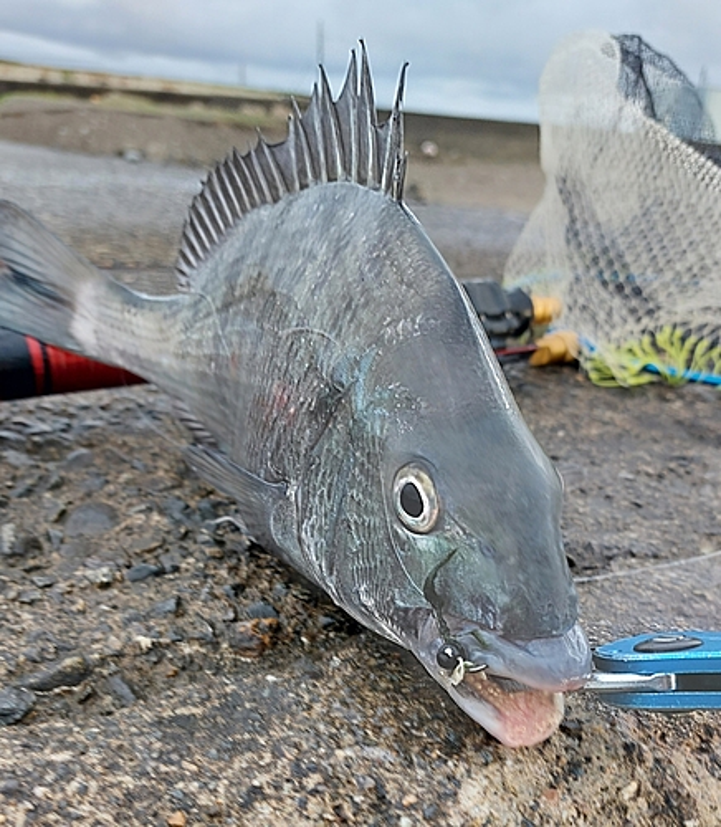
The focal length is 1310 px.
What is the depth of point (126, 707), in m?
0.472
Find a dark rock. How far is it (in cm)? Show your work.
Position in the image: (58, 675)
Endpoints: (22, 685), (90, 665)
Size in the image = sqrt((90 - 22)^2 + (685 - 665)^2) = 71 px
Real size: about 2.6 cm
Distance = focal length * real size / size in the image = 1310 * 2.6 / 71 = 48.0 cm
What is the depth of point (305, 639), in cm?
51.0
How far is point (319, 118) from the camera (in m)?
0.499
